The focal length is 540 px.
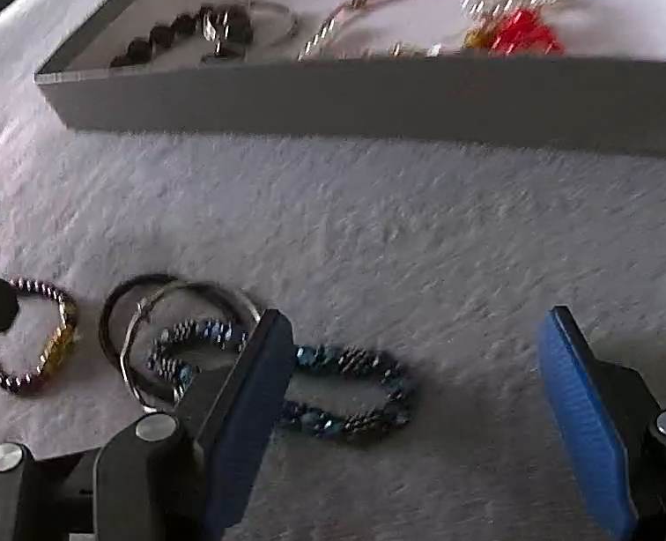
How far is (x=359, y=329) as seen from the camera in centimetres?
14.4

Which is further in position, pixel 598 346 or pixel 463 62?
pixel 463 62

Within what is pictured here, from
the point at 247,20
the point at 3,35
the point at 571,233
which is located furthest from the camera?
the point at 3,35

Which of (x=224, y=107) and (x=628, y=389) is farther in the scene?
(x=224, y=107)

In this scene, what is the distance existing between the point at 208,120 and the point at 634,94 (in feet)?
0.504

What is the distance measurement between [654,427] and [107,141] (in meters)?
0.243

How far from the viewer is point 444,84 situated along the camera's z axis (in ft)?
0.490

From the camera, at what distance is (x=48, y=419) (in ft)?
0.514

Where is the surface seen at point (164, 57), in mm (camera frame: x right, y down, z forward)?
(-94, -110, 267)

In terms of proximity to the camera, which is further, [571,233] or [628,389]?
[571,233]

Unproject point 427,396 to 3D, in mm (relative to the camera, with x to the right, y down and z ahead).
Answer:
(22, 31, 127)

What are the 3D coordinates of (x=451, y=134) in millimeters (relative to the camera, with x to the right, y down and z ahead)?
(38, -43, 167)

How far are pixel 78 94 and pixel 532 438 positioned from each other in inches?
8.92

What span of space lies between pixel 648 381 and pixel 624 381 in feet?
0.109

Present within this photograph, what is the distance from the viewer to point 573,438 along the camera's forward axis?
3.57 inches

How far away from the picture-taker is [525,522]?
10.3 centimetres

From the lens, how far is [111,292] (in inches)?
7.09

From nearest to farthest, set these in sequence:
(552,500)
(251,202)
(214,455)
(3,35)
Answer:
(214,455), (552,500), (251,202), (3,35)

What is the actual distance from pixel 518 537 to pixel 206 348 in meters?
0.097

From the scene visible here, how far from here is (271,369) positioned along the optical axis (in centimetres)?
10.9

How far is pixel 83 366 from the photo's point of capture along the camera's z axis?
166 millimetres

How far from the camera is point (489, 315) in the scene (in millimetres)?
134

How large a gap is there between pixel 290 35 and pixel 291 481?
0.197 m
